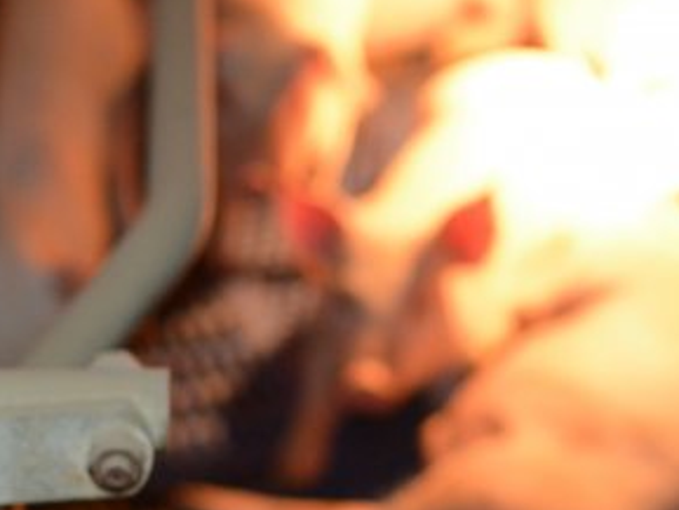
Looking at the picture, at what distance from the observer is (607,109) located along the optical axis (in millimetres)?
2946

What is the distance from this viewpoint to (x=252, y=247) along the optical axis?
9.66ft

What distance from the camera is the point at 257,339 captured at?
2784 mm

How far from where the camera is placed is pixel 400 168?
2.80 m

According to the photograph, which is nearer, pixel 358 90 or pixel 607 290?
pixel 607 290

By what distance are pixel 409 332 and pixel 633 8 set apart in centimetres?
86

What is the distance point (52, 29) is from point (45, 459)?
71.1 inches

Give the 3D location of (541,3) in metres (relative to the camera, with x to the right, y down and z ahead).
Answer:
(0.37, -0.46, 3.40)

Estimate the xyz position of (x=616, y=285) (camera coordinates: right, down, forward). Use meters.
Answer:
(0.39, 0.04, 2.55)

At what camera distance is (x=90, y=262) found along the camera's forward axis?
239 cm

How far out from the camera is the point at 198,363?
275cm

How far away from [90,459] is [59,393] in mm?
40

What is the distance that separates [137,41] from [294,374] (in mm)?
594

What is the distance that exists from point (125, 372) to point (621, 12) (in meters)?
2.27

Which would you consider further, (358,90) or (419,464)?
(358,90)

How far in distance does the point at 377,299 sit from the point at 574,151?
0.43 meters

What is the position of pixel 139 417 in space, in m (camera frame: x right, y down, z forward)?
(-0.11, 0.09, 1.00)

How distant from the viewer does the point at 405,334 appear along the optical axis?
2.60 metres

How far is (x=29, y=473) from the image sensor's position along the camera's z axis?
3.26ft

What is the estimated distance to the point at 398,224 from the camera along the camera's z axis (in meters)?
2.68
